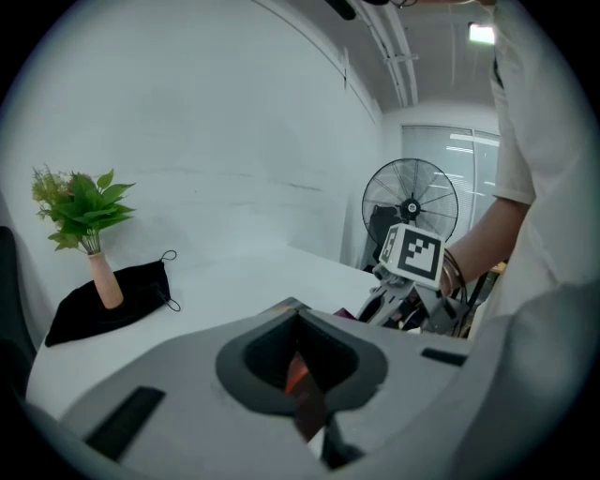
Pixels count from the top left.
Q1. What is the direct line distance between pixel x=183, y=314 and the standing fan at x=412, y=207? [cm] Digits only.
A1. 138.5

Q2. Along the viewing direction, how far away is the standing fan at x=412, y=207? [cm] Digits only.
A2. 93.1

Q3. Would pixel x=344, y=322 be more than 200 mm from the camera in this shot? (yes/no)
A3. no

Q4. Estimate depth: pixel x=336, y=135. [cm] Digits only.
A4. 82.3

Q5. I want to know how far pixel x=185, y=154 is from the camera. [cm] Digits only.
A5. 31.2

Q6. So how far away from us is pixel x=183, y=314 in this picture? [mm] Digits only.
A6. 217

